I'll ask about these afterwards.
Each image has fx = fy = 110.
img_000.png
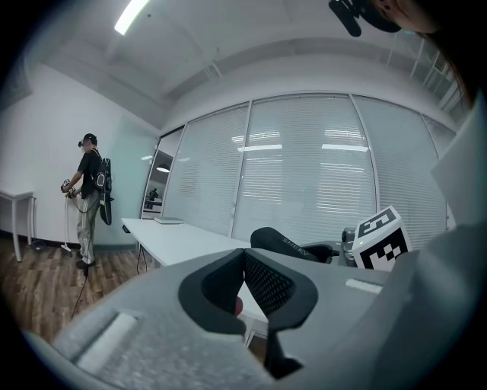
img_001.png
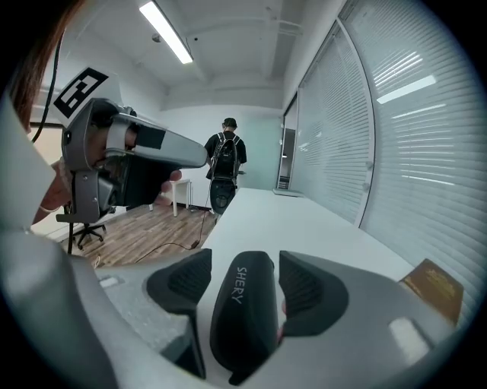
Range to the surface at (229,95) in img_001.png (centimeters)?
223.9 cm
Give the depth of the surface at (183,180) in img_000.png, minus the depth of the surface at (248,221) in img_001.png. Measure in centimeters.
95.1 cm
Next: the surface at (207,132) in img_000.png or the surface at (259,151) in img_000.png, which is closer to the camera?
the surface at (259,151) in img_000.png
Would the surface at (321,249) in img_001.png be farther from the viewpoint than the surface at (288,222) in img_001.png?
no
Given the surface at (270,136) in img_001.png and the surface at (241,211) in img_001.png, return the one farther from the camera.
the surface at (270,136) in img_001.png
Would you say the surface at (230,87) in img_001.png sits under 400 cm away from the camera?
yes
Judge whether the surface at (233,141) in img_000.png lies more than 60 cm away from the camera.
yes
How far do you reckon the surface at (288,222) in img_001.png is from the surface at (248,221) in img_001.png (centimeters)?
16.0 cm
